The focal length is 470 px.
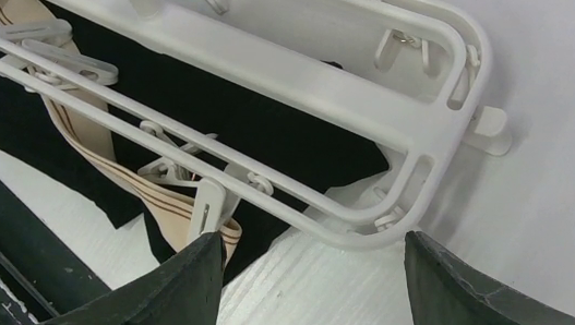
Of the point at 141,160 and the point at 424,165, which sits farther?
the point at 141,160

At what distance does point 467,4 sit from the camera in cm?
26.2

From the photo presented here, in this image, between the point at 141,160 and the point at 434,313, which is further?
the point at 141,160

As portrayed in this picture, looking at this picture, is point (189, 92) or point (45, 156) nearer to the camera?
point (189, 92)

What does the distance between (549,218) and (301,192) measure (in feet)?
0.41

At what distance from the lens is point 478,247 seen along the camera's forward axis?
0.23m

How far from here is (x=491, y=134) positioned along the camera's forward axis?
9.06 inches

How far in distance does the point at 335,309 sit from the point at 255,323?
4.6cm

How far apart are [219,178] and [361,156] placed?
7.6cm

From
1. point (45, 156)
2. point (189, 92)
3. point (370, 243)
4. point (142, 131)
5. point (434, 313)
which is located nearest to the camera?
point (434, 313)

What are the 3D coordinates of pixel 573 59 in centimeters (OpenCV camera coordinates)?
(14.9, -5.4, 23.9)

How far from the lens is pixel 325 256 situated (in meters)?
0.26

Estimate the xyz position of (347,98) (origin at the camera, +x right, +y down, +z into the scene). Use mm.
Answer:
(29, -31, 229)

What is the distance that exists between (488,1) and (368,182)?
12.1 cm

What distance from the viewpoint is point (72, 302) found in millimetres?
300

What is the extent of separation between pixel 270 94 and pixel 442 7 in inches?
3.99

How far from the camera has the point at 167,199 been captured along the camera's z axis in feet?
0.84

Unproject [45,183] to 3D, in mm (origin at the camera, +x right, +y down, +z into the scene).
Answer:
(-160, 15, 321)

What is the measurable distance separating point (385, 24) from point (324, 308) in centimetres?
16.2

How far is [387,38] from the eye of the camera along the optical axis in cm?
26.8

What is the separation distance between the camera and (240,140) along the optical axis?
0.850ft

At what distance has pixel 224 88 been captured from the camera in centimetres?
27.3

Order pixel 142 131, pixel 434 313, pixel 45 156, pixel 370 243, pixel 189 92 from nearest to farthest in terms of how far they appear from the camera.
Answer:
pixel 434 313 → pixel 370 243 → pixel 142 131 → pixel 189 92 → pixel 45 156
